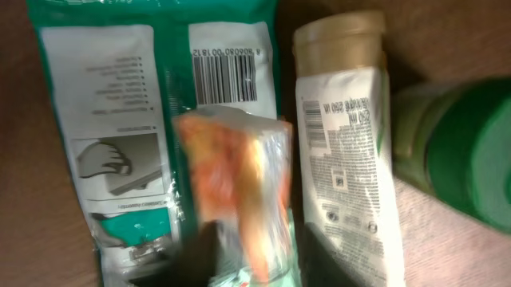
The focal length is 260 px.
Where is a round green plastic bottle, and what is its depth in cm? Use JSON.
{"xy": [455, 151], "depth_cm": 10.3}
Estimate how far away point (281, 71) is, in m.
0.165
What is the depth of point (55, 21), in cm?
14.3
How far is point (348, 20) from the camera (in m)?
0.121
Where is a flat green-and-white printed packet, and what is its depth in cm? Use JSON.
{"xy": [112, 119], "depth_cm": 15.2}
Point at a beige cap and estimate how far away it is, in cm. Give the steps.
Pixel: (339, 44)
Edge pixels: (294, 49), (381, 36)
Size in the image = √((381 − 294)² + (49 − 36)²) = 88 px
Real size ≈ 4.3 cm
Distance = focal length × real size / size in the image = 260 × 4.3 / 88 = 12.7 cm
